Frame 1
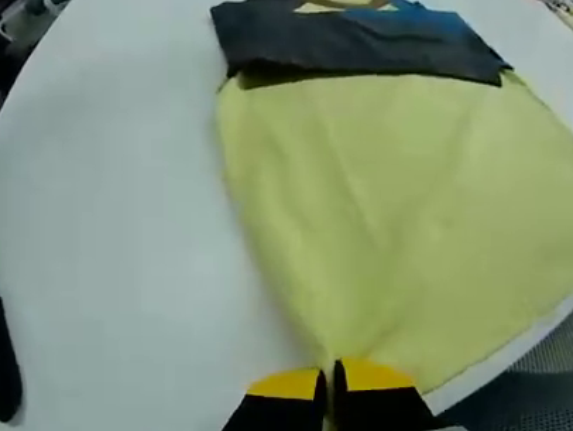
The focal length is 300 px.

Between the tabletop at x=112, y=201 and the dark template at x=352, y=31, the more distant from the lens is the dark template.
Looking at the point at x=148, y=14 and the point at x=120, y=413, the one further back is the point at x=148, y=14.
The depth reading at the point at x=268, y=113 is 199 mm.
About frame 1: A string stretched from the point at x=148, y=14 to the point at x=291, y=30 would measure 211 mm.
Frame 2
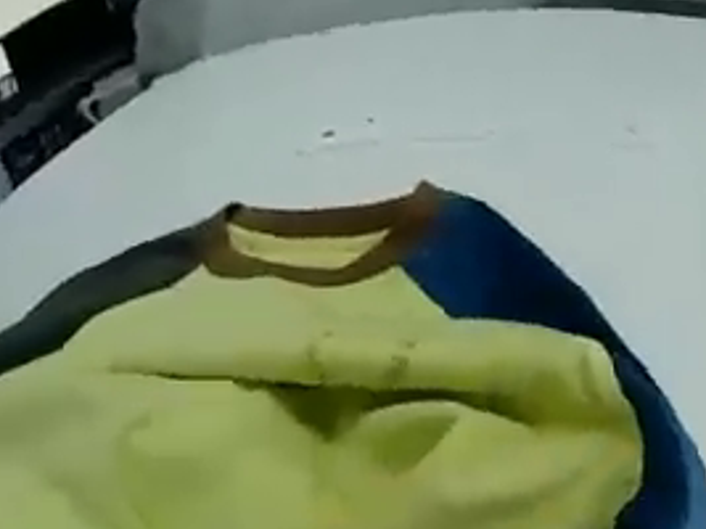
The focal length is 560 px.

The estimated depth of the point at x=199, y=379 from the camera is 164 mm.
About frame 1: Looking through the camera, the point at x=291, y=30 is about 257 mm away.
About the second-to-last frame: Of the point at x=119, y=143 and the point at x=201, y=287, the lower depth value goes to the point at x=201, y=287.
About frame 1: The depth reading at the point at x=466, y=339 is 132 mm.
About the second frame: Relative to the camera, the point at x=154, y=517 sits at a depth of 130 mm.
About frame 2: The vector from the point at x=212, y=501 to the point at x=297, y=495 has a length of 23 mm.
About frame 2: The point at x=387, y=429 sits 138 mm from the camera.
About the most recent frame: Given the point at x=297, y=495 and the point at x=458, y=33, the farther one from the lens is the point at x=458, y=33.
